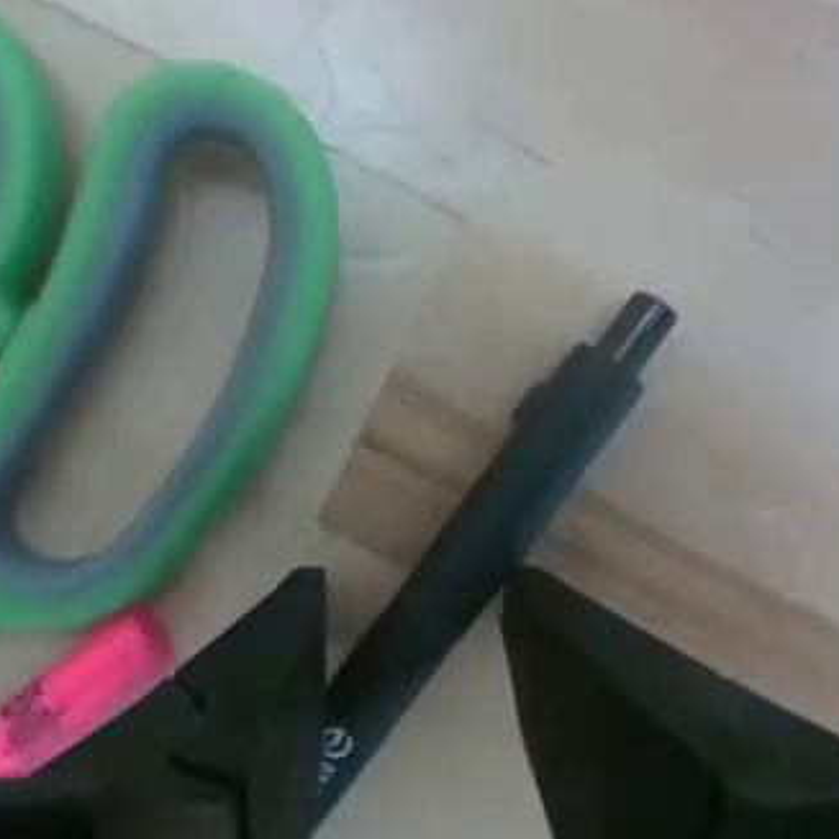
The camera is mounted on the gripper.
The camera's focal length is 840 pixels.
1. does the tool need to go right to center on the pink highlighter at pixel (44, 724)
No
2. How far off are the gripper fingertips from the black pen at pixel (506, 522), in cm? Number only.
2.0
